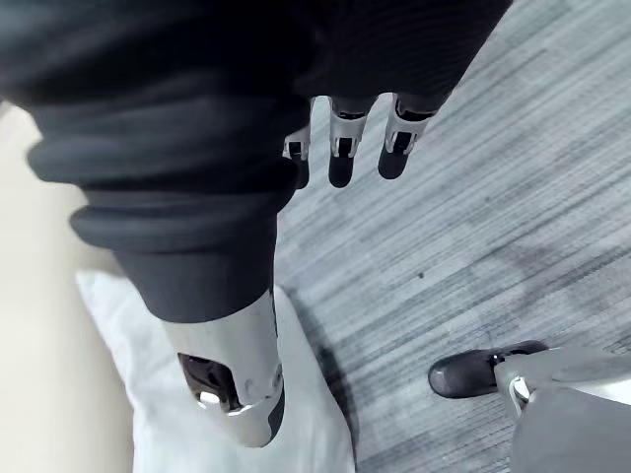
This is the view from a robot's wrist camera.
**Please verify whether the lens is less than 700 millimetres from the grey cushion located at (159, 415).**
yes

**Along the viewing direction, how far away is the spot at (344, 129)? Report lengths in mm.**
approximately 141 millimetres

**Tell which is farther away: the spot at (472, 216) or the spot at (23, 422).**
the spot at (472, 216)

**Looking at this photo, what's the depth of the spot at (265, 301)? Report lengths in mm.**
approximately 68 millimetres

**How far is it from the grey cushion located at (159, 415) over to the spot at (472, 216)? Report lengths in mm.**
approximately 586 millimetres

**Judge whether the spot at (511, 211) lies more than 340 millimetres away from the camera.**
yes

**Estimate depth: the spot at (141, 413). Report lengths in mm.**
approximately 329 millimetres

